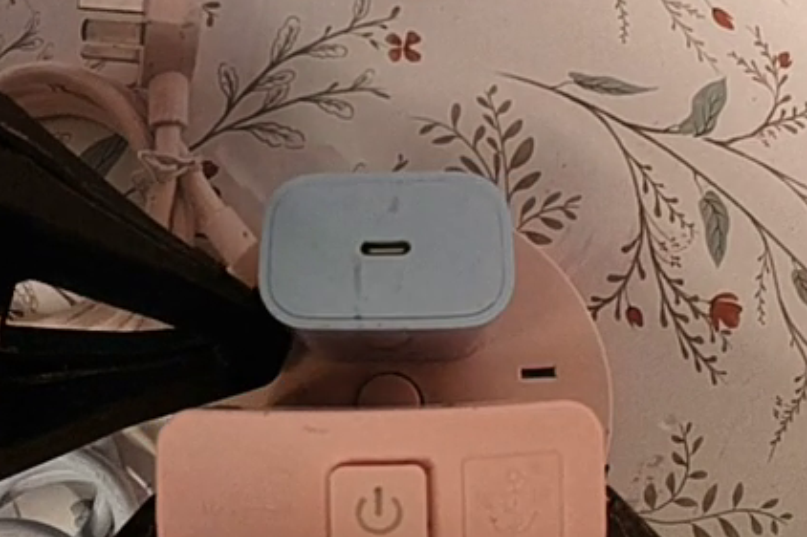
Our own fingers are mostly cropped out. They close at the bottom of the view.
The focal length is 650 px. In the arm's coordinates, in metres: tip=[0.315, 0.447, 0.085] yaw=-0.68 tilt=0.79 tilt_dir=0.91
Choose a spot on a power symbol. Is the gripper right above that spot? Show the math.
Power symbol: pixel (383, 520)
Going straight down, the gripper lands at: (384, 525)
Offset right in the image ≈ 0.000 m
Offset up in the image ≈ 0.005 m
Image right, in the arm's axes = (cos(yaw), sin(yaw)) = (cos(-0.68), sin(-0.68)) = (0.778, -0.629)
Image up, in the arm's axes = (-sin(yaw), cos(yaw)) = (0.629, 0.778)
Move = offset right * image right + offset up * image up = 0.000 * (0.778, -0.629) + 0.005 * (0.629, 0.778) = (0.003, 0.004) m
Target = tip + move = (0.315, 0.447) + (0.003, 0.004) = (0.318, 0.451) m
Length of the move = sqrt(0.003^2 + 0.004^2) = 0.005 m
Lined up (within 0.02 m)? 0.005 < 0.02, so yes
